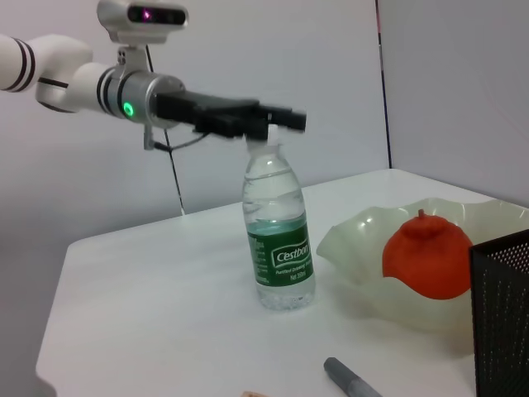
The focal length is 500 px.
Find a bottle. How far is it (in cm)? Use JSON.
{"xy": [273, 196], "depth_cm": 46.0}
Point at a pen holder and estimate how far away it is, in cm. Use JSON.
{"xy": [500, 341], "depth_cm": 29.7}
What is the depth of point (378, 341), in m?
0.41
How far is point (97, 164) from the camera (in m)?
0.82
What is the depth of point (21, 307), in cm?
84.1
